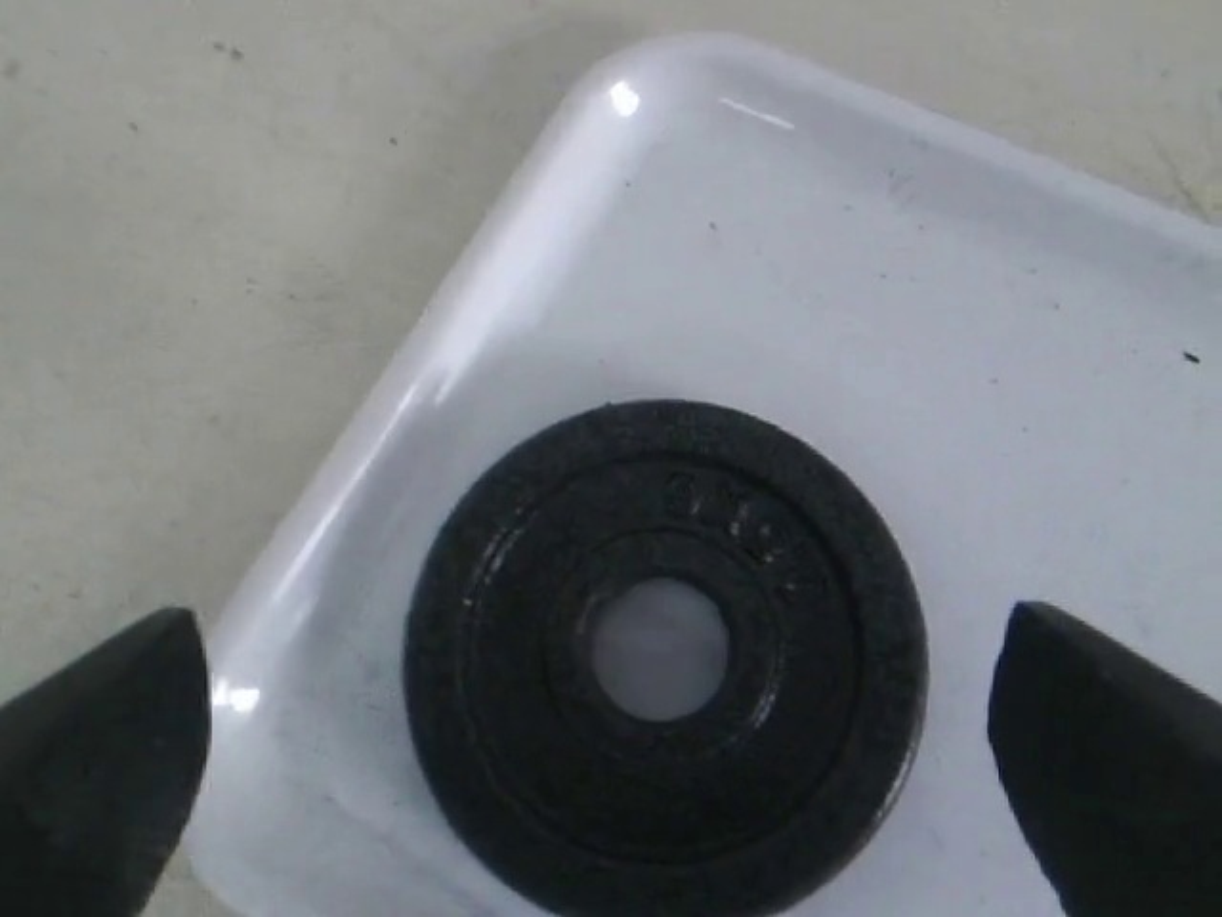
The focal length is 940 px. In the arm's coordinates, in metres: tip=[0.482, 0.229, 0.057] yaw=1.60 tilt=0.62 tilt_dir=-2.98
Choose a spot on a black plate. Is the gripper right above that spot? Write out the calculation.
Black plate: at (518, 652)
Where the gripper would land: (622, 670)
Error right in the picture ≈ -0.017 m
Error up in the picture ≈ 0.002 m
Picture right, in the arm's axes = (cos(yaw), sin(yaw)) = (cos(1.60), sin(1.60)) = (-0.029, 1.000)
Picture up, in the arm's axes = (-sin(yaw), cos(yaw)) = (-1.000, -0.029)
Move = error right * picture right + error up * picture up = -0.017 * (-0.029, 1.000) + 0.002 * (-1.000, -0.029) = (-0.002, -0.017) m
Goal = tip + move = (0.482, 0.229) + (-0.002, -0.017) = (0.480, 0.212) m
Distance to move = sqrt((-0.002)^2 + (-0.017)^2) = 0.017 m
Lined up (within 0.02 m)? 0.017 < 0.02, so yes
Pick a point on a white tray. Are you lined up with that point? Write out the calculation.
White tray: at (802, 251)
Where the gripper would land: (622, 670)
Error right in the picture ≈ 0.034 m
Error up in the picture ≈ 0.080 m
Picture right, in the arm's axes = (cos(yaw), sin(yaw)) = (cos(1.60), sin(1.60)) = (-0.029, 1.000)
Picture up, in the arm's axes = (-sin(yaw), cos(yaw)) = (-1.000, -0.029)
Move = error right * picture right + error up * picture up = 0.034 * (-0.029, 1.000) + 0.080 * (-1.000, -0.029) = (-0.081, 0.032) m
Goal = tip + move = (0.482, 0.229) + (-0.081, 0.032) = (0.401, 0.261) m
Distance to move = sqrt((-0.081)^2 + 0.032^2) = 0.087 m
Lined up (within 0.02 m)? 0.087 >= 0.02, so no
